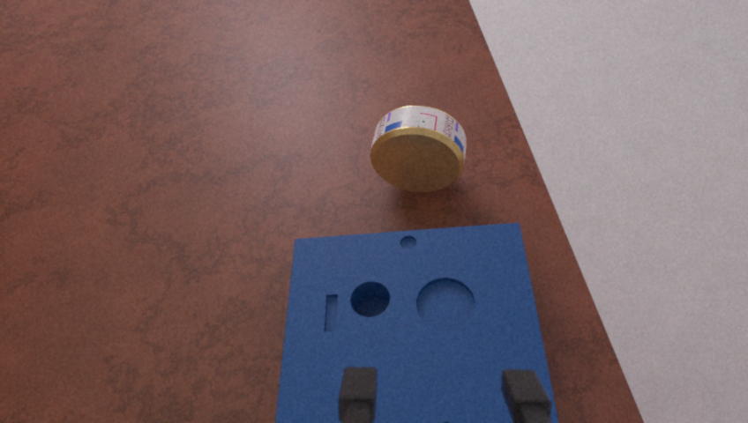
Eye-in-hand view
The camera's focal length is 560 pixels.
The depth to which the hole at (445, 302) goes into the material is 0.005 metres.
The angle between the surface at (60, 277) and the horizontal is 0°.
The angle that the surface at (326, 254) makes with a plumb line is 90°.
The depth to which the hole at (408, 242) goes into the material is 0.003 metres.
